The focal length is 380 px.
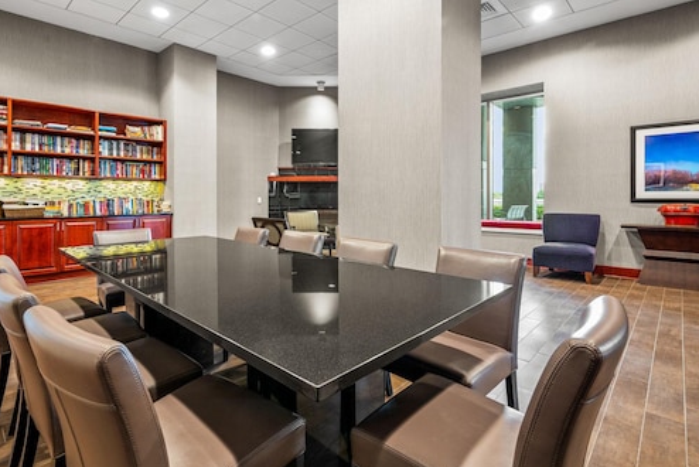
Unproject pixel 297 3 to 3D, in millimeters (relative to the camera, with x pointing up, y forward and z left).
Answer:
(2832, 4516, 648)

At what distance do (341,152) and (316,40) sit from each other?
3.24 m

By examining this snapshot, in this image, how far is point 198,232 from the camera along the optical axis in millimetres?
6147

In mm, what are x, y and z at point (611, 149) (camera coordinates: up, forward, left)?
(1204, 5700, -3636)

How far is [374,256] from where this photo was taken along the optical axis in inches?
86.6

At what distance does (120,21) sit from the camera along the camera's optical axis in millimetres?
4770

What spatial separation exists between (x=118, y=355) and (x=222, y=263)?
51.7 inches

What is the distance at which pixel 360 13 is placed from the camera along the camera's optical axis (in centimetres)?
312

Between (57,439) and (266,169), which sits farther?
(266,169)

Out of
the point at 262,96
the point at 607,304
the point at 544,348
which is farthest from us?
the point at 262,96

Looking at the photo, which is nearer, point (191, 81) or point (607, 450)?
point (607, 450)

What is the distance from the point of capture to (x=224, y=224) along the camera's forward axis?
291 inches

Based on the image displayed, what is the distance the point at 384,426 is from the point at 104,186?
234 inches

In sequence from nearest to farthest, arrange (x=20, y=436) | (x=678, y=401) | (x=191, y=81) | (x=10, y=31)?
(x=20, y=436)
(x=678, y=401)
(x=10, y=31)
(x=191, y=81)

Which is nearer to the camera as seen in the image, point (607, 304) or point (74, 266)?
point (607, 304)

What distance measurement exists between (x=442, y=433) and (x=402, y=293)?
48 cm

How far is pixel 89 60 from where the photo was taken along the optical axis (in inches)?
203

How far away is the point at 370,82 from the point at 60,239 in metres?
4.44

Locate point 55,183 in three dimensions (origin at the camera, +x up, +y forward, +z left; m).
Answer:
(0.71, 5.01, 4.15)

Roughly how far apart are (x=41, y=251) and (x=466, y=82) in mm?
5214

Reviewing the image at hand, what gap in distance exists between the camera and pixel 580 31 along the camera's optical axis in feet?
18.8

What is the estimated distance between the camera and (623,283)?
212 inches

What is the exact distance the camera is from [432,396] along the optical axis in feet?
4.19
